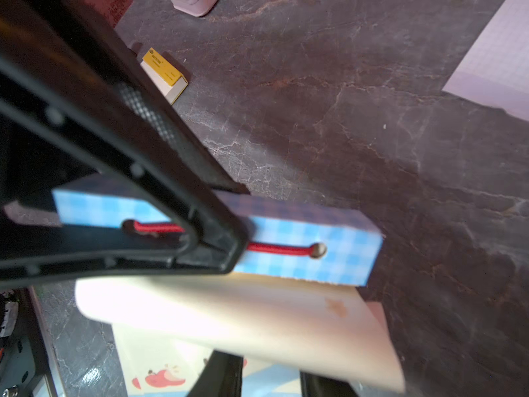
Gripper needs to face the lilac grid page near 528,54. What's the shift across and up/down (inches)? Roughly is fine. Format: JSON Count left and up as positive.
Answer:
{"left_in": -7, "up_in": 4}
From the fingertips, how far forward (along the gripper axis) is the lilac grid page near 528,54 (inches)? Roughly is fine. Format: JSON
Answer:
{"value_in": 4}
